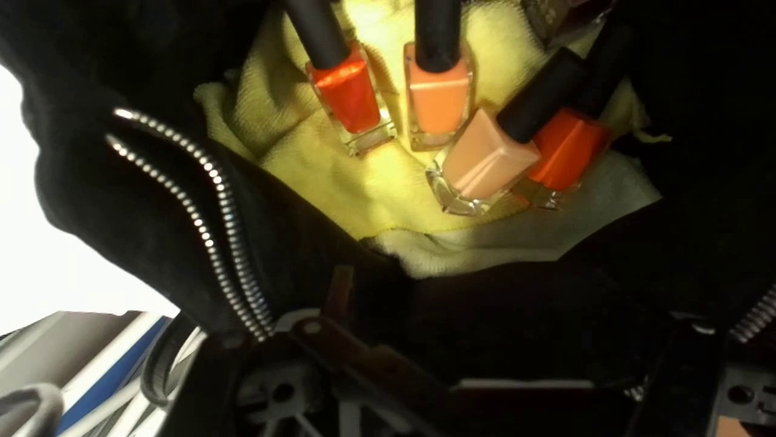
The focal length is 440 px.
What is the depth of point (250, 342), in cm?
10.8
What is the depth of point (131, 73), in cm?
14.4
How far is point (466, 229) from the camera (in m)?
0.227
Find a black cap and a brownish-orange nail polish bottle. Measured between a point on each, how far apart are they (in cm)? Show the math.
Black cap: at (540, 99), depth ≈ 17.8 cm
Brownish-orange nail polish bottle: at (488, 156), depth ≈ 18.8 cm
Gap across the image ≈ 2.8 cm
Depth gap = 18.8 − 17.8 = 1.0 cm
Straight-line distance = √(gap across the image² + depth gap²) = √(2.8² + 1.0²) = 3.0 cm
